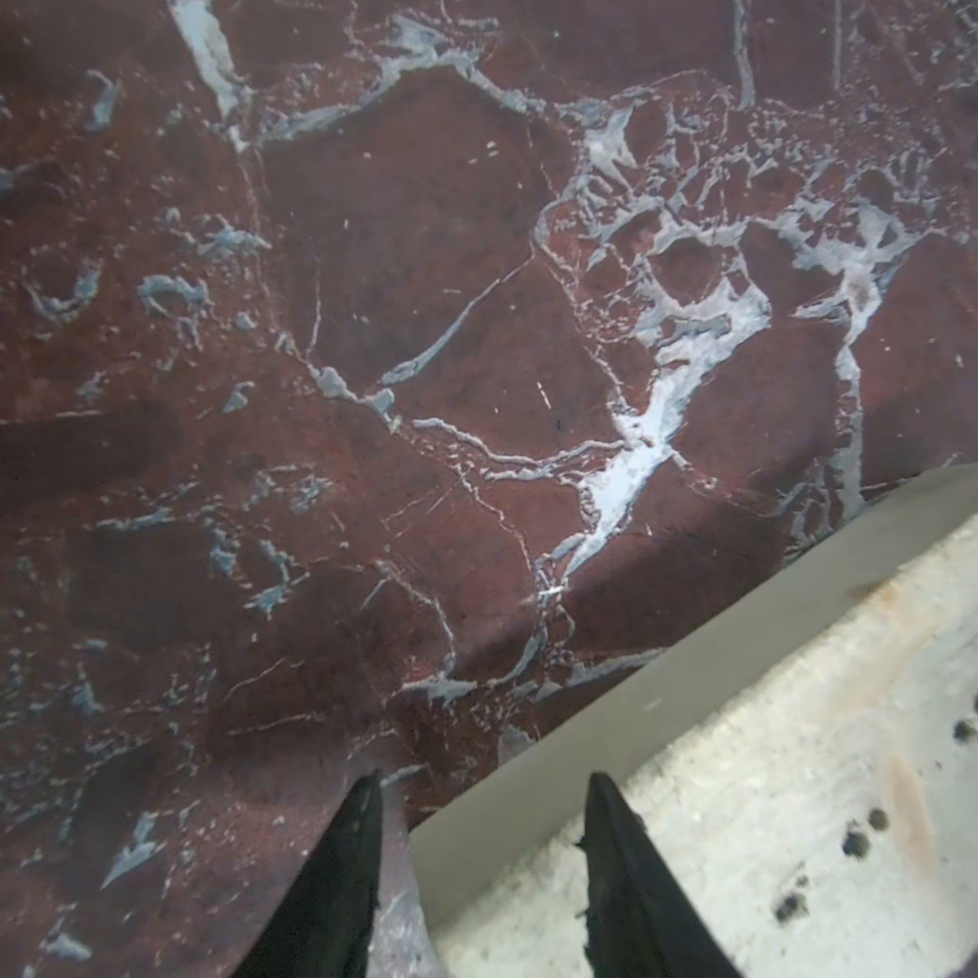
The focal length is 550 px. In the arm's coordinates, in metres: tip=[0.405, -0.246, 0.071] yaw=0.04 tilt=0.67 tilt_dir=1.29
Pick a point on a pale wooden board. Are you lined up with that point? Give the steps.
Pale wooden board: at (833, 742)
Where the gripper would land, going straight down: (433, 722)
Gap right in the image: about 0.087 m
Gap up in the image: about 0.000 m
Image right, in the arm's axes = (cos(yaw), sin(yaw)) = (cos(0.04), sin(0.04)) = (0.999, 0.040)
Image up, in the arm's axes = (-sin(yaw), cos(yaw)) = (-0.040, 0.999)
Move = gap right * image right + gap up * image up = 0.087 * (0.999, 0.040) + 0.000 * (-0.040, 0.999) = (0.087, 0.003) m
Goal = tip + move = (0.405, -0.246) + (0.087, 0.003) = (0.492, -0.243) m
Distance to move = sqrt(0.087^2 + 0.003^2) = 0.087 m
Lined up (within 0.02 m)? 0.087 >= 0.02, so no
